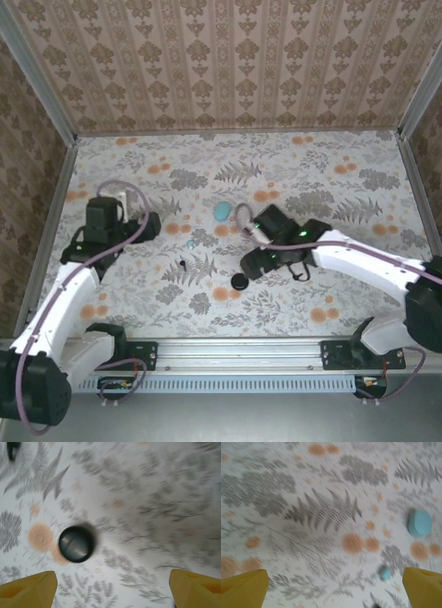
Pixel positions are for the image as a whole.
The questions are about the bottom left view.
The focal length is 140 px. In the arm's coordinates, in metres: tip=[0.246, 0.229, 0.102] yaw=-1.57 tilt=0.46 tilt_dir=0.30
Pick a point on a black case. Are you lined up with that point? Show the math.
Black case: at (76, 543)
Spot straight below the gripper: (122, 551)
Gap right in the image ~ -0.056 m
Gap up in the image ~ 0.013 m
Image right, in the arm's axes = (cos(yaw), sin(yaw)) = (cos(-1.57), sin(-1.57)) = (0.001, -1.000)
Image up, in the arm's axes = (-sin(yaw), cos(yaw)) = (1.000, 0.001)
Move = gap right * image right + gap up * image up = -0.056 * (0.001, -1.000) + 0.013 * (1.000, 0.001) = (0.013, 0.056) m
New position = tip + move = (0.246, 0.229) + (0.013, 0.056) = (0.259, 0.285) m
Length of the move = sqrt(0.013**2 + 0.056**2) = 0.057 m
Lined up (within 0.02 m)? 0.057 >= 0.02, so no
